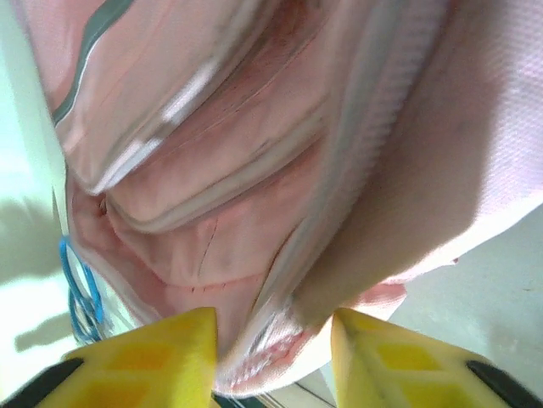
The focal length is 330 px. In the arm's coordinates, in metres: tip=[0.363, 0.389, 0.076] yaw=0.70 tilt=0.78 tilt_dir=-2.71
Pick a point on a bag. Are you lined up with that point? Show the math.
Bag: at (277, 159)
Where the gripper would land, going straight down: (274, 323)
Offset right in the picture ≈ -0.008 m
Offset up in the picture ≈ 0.045 m
Picture right, in the arm's axes = (cos(yaw), sin(yaw)) = (cos(0.70), sin(0.70)) = (0.765, 0.644)
Picture up, in the arm's axes = (-sin(yaw), cos(yaw)) = (-0.644, 0.765)
Move = offset right × picture right + offset up × picture up = -0.008 × (0.765, 0.644) + 0.045 × (-0.644, 0.765) = (-0.035, 0.029) m
Goal = tip + move = (0.363, 0.389) + (-0.035, 0.029) = (0.328, 0.418) m
Length of the move = √((-0.035)² + 0.029²) = 0.045 m
Lined up (within 0.02 m)? 0.045 ≥ 0.02, so no
